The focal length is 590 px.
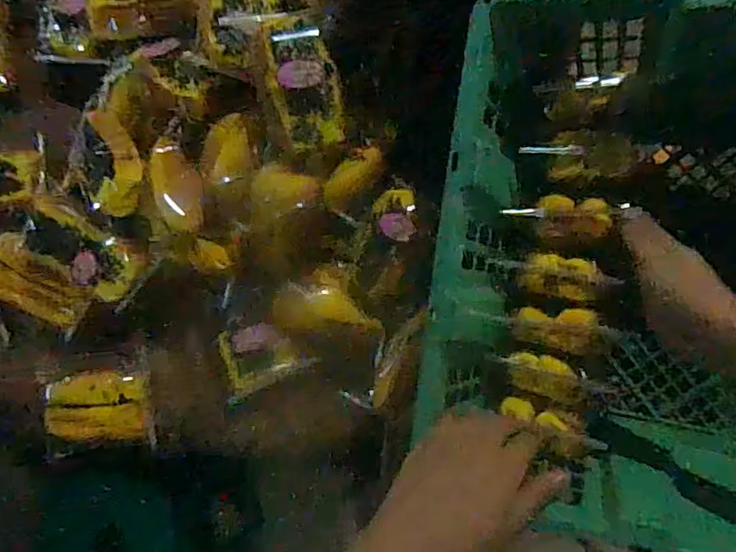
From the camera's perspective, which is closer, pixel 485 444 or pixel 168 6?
pixel 485 444

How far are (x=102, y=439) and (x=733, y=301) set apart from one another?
0.576m

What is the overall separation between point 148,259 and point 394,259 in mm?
250

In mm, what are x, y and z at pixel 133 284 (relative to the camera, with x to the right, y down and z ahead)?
(-239, 8, 599)

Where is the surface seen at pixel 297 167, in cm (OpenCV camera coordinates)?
(-6.5, -10.0, 53.7)

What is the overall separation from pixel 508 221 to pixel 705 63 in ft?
0.833

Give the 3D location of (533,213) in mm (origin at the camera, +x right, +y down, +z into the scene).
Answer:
(140, -54, 493)

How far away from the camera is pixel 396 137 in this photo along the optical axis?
0.577m

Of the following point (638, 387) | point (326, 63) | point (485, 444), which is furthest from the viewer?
point (326, 63)

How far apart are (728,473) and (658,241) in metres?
0.170

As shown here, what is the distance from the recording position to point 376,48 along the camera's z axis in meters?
0.560

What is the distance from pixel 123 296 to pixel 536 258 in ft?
1.338

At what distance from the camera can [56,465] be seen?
22.73 inches

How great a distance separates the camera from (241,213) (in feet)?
1.917

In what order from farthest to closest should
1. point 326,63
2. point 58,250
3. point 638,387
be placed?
point 58,250, point 326,63, point 638,387

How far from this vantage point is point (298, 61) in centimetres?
49.8

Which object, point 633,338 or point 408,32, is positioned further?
point 408,32

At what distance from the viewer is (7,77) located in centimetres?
65.7

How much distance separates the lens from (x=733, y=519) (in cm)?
40.4

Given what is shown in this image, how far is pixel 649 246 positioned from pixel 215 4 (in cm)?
43.2

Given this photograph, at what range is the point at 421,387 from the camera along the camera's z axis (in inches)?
17.38

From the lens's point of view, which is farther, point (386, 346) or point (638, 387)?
point (386, 346)

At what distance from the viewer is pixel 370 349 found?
0.576m
